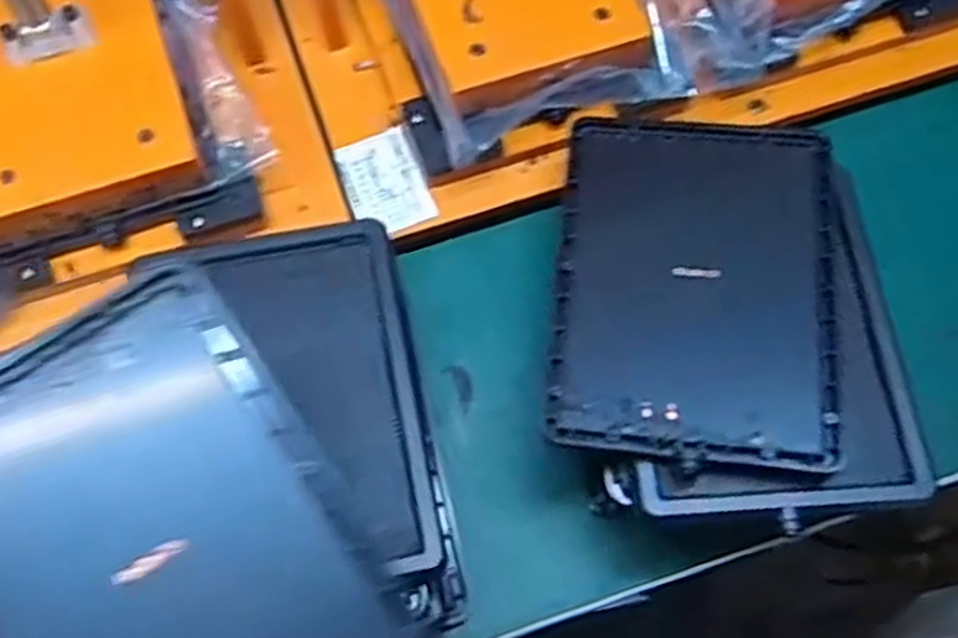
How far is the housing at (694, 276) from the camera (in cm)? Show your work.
Edge pixels: (696, 124), (696, 464)
Actual span ≈ 14.6 cm
Span in the image = 464 - 124 = 340 px
Focal length ≈ 920 px
Distance = focal length · actual span / span in the image = 920 · 14.6 / 340 = 39.5 cm
